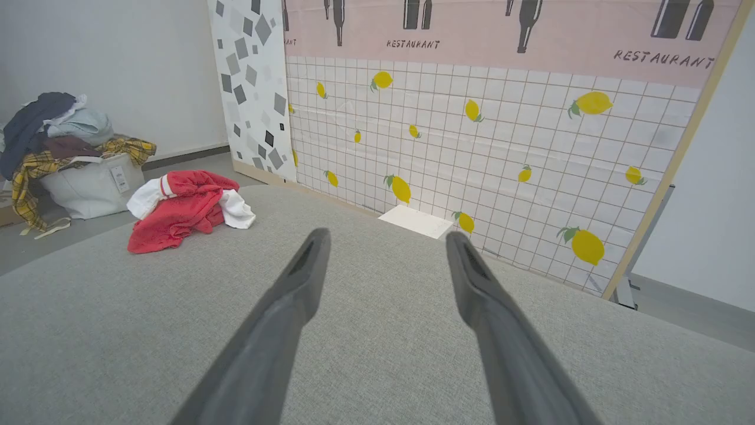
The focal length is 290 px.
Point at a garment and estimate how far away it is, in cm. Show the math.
Location: (184, 201)
Opposite edges: (175, 171), (191, 233)
Size in the image = √((191 − 175)² + (233 − 171)²) = 64 px
Actual size ≈ 9.5 cm
Depth = focal length × actual size / size in the image = 290 × 9.5 / 64 = 43.0 cm
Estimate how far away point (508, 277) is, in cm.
38.8
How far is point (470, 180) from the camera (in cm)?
89.8
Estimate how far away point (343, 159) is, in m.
1.164
